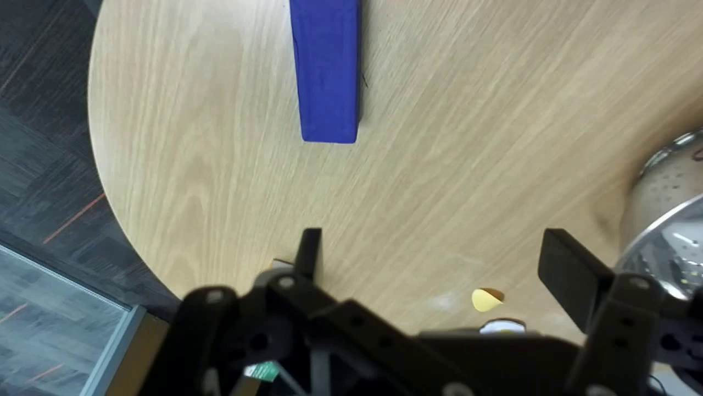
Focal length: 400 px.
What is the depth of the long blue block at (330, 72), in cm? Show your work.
Actual size ≈ 5.3 cm
Opposite edges: (295, 72), (360, 72)
Apparent size = 360 - 295 = 65 px
Depth = focal length · actual size / apparent size = 400 · 5.3 / 65 = 32.6 cm
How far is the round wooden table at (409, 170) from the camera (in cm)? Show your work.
Actual size ≈ 56.1 cm
Opposite edges: (98, 170), (634, 170)
Apparent size = 634 - 98 = 536 px
Depth = focal length · actual size / apparent size = 400 · 56.1 / 536 = 41.9 cm
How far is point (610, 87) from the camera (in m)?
0.354
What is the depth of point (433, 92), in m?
0.361
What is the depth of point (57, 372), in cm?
255.9
